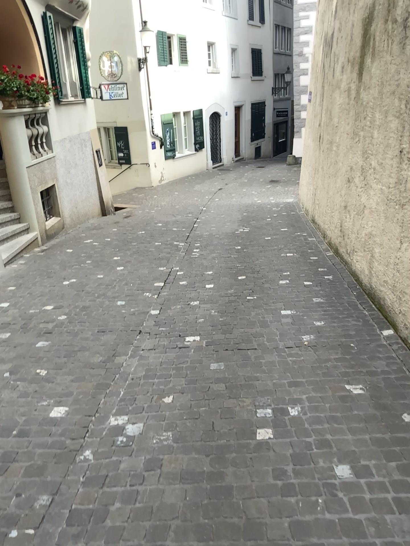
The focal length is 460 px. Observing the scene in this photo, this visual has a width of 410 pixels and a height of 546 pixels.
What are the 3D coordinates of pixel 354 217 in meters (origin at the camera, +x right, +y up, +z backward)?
(1.61, 0.53, -4.88)

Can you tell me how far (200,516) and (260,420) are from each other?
0.76 metres

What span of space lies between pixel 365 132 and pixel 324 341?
2.17 m

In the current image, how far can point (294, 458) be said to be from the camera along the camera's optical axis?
2.25 meters

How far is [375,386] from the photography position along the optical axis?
2.89 meters

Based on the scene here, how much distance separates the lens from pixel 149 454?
7.82 feet

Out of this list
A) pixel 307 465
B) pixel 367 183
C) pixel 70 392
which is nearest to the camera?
pixel 307 465

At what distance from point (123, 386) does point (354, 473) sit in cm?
163

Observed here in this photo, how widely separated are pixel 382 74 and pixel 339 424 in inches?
123

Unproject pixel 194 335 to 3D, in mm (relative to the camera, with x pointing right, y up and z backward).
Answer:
(-85, -590, -3963)

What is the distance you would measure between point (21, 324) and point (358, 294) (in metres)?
3.40

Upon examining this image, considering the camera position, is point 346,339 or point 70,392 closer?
point 70,392

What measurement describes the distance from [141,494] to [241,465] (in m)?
0.50

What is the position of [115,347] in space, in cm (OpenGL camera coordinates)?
(-74, -67, -381)

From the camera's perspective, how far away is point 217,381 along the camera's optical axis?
3.10 meters

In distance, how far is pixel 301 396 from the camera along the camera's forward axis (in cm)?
282

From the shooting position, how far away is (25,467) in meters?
2.34

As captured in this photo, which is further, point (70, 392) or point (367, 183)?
point (367, 183)

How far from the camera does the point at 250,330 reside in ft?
13.0

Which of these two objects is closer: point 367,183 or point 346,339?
point 346,339

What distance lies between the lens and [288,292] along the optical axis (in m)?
4.90

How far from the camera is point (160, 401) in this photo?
2.91 m

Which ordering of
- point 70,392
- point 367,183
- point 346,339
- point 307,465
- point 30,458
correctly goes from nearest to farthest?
point 307,465, point 30,458, point 70,392, point 346,339, point 367,183
